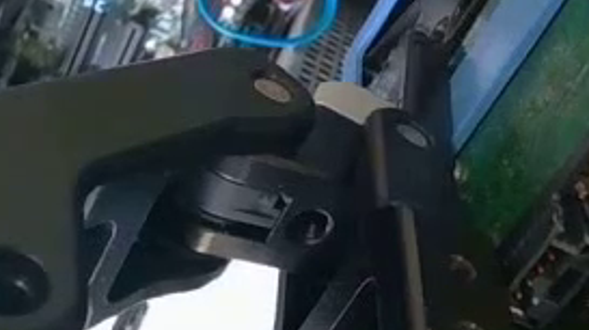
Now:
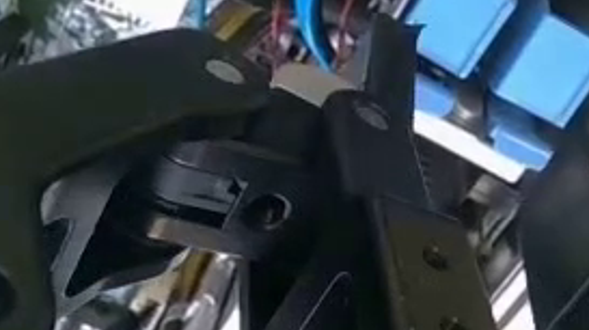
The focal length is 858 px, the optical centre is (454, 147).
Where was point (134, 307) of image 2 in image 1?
hidden
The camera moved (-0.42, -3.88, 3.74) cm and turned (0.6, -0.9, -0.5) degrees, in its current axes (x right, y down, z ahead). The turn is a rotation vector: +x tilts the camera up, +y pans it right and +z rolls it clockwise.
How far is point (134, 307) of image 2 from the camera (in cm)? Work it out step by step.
In image 1: hidden, so can't triangulate
Estimated depth ≈ 42.5 cm
